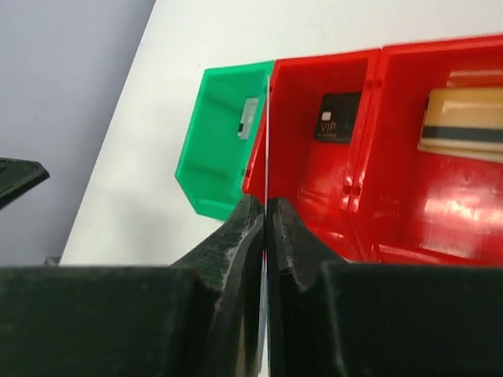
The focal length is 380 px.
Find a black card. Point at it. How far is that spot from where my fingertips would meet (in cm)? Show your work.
Where the fingertips would meet: pixel (265, 201), depth ~ 14.9 cm
Black card: pixel (336, 118), depth ~ 40.7 cm
Ahead = object depth - fingertip depth = 40.7 - 14.9 = 25.8 cm
Right of the fingertips ~ 7.3 cm
Down from the fingertips ~ -5.7 cm
Total distance = sqrt(ahead**2 + right**2 + down**2) = sqrt(25.8**2 + 7.3**2 + (-5.7)**2) = 27.4 cm
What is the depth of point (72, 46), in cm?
78.5
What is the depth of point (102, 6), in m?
0.813
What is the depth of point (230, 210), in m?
0.422
